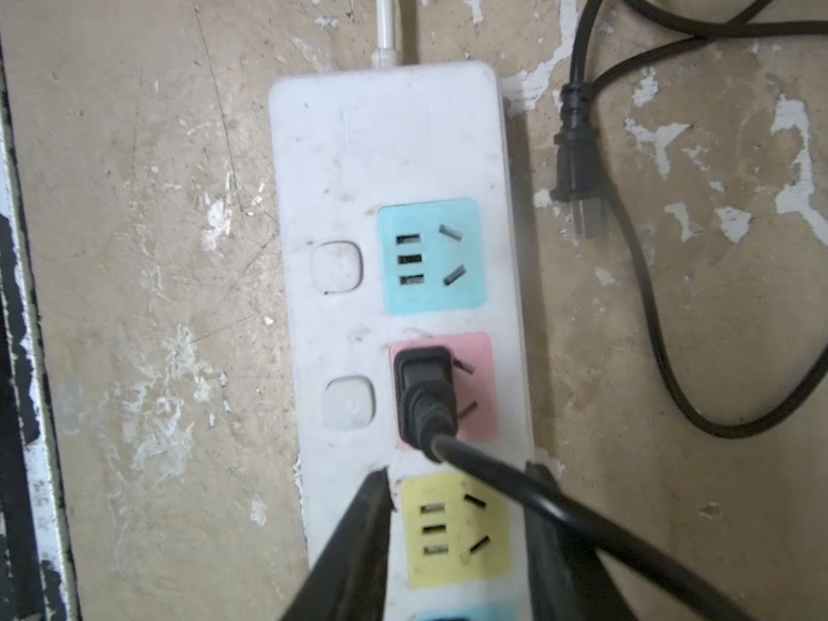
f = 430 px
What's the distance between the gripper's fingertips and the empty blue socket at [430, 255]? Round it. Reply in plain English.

Estimated at 3 inches.

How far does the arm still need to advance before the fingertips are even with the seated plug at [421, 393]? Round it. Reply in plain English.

1 inch forward.

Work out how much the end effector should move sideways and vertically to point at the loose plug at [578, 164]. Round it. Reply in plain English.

Needs 2 inches to the right and 2 inches up to point at the loose plug at [578, 164].

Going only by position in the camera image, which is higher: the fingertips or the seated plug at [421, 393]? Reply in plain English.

The seated plug at [421, 393] is higher in the camera image.

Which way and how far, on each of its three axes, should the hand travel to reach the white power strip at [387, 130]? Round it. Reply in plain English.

Go 1 inch to the left, 2 inches up and 3 inches forward.

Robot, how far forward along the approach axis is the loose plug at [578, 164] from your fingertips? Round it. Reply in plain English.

Looks like 3 inches.

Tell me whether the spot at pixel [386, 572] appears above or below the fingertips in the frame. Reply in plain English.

The spot at pixel [386, 572] appears below the fingertips in the frame.

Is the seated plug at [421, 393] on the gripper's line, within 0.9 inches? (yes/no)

yes

